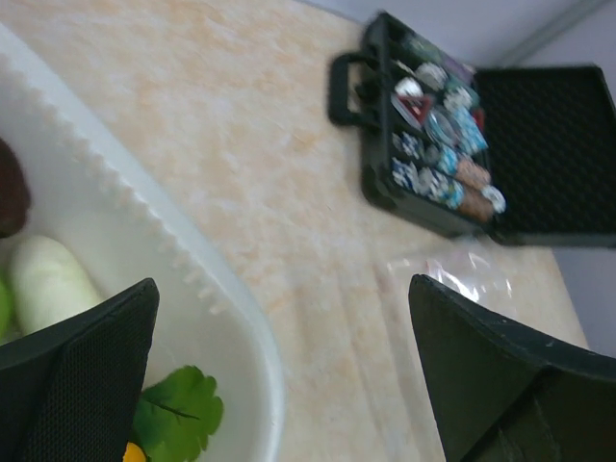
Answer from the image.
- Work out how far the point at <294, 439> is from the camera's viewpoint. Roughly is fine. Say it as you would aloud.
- Thirty-nine centimetres
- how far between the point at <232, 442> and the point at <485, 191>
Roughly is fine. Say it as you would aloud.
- Fifty-three centimetres
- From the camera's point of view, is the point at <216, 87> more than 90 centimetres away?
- No
